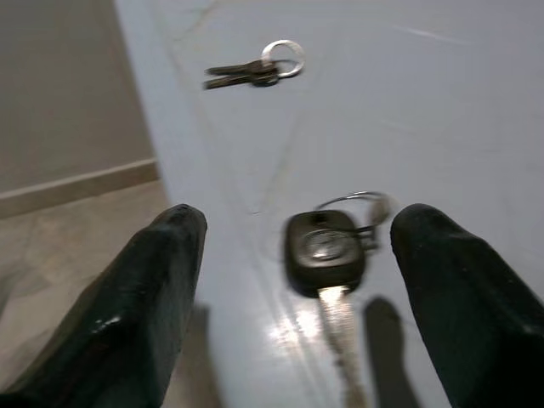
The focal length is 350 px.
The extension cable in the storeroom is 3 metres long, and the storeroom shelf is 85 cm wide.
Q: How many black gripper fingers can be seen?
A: Two fingers.
Q: More than 500 mm between the camera and the spot at (316, 82)? Format: JSON
A: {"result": false}
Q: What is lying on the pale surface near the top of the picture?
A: It's a small set of dark keys on a silver-coloured ring.
Q: Hey, which is nearer the camera, the spot at (11, 236) or the black-headed key seen at (326, 249)? Format: JSON
A: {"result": "black-headed key seen at (326, 249)"}
Q: distance from the spot at (317, 334) to the spot at (157, 68) (millimeters)? No need to be exact. Format: JSON
A: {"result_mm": 197}
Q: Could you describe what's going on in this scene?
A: A black gripper is reaching over a pale, shiny surface, with a black-headed key lying between its fingers. Farther back is a smaller set of keys on a metal ring. On the left, beyond the edge of the surface, you can see a beige floor and a grey wall.
Q: What's the distance from my viewpoint to the spot at (280, 370) (millimeters)? No need to be exact. Format: JSON
A: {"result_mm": 115}
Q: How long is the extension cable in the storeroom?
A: The extension cable is 3 metres long.
